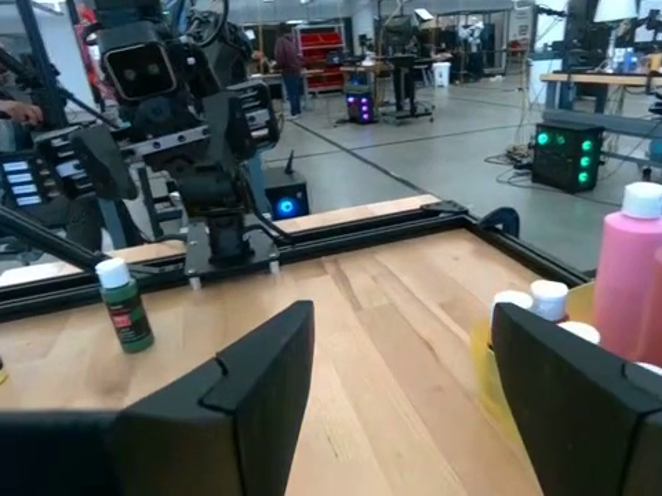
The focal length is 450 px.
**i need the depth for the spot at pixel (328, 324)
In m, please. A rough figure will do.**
It's 0.50 m away.

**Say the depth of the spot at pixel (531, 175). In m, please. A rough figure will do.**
The depth is 3.70 m.

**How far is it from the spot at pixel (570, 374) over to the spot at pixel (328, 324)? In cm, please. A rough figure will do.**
Roughly 44 cm in a straight line.

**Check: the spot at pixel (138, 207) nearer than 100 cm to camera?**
No.

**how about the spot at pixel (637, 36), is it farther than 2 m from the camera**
Yes.

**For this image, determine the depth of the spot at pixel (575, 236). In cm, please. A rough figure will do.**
Around 255 cm.

